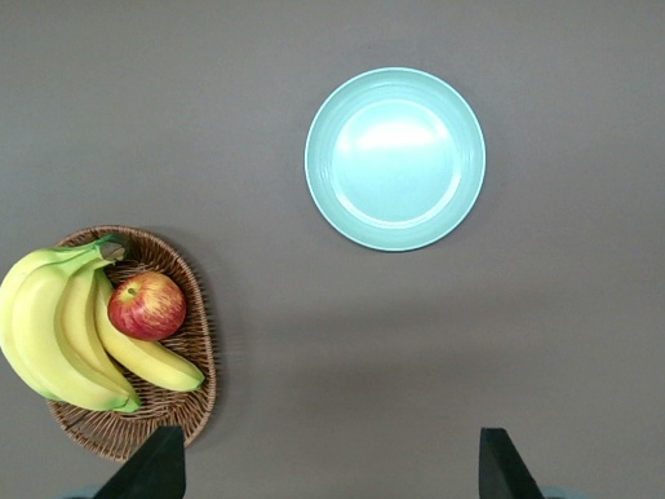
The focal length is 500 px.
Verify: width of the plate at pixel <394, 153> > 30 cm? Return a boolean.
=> false
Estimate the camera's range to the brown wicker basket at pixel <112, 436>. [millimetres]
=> about 598 mm
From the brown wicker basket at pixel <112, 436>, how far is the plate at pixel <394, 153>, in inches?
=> about 18.7 in
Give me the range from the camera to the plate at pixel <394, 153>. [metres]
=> about 0.564 m
